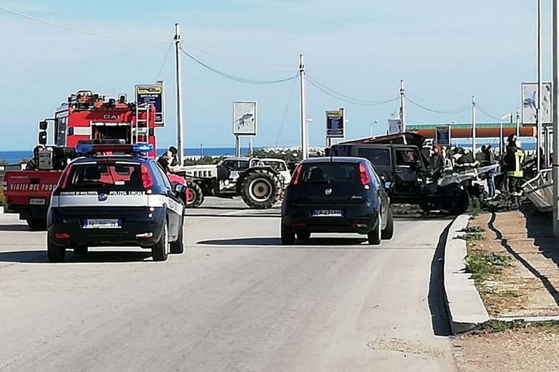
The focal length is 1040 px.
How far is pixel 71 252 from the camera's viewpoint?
17641 mm

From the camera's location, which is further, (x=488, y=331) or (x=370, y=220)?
(x=370, y=220)

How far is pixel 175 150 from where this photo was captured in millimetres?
32438

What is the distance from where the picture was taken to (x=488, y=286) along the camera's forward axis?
1188 centimetres

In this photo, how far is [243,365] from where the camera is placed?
8.41 metres

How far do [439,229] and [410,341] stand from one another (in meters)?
14.2

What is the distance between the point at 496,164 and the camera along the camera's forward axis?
116 feet

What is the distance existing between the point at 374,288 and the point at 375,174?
6.90 metres

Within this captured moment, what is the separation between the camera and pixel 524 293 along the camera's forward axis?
37.3ft

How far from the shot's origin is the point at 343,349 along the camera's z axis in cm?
905

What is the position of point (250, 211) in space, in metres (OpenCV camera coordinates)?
(-0.88, 0.75, 30.92)

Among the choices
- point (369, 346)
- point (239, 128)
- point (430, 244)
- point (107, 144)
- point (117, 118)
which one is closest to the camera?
point (369, 346)

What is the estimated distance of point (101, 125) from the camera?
28.3 metres

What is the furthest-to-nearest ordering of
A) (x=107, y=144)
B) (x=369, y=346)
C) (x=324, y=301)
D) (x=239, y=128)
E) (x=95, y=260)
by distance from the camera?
(x=239, y=128) → (x=107, y=144) → (x=95, y=260) → (x=324, y=301) → (x=369, y=346)

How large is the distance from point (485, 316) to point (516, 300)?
1196 mm

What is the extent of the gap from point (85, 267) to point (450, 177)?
15359 millimetres

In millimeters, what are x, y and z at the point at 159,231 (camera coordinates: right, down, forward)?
(-1804, 685, 15680)

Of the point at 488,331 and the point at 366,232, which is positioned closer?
the point at 488,331

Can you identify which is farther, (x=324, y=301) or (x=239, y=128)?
(x=239, y=128)

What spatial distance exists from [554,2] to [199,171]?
65.7 feet

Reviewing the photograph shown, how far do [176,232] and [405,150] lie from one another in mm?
12568

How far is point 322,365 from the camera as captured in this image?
8.37m

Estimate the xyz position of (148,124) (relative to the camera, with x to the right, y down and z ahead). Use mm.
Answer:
(-3653, -1710, 28938)
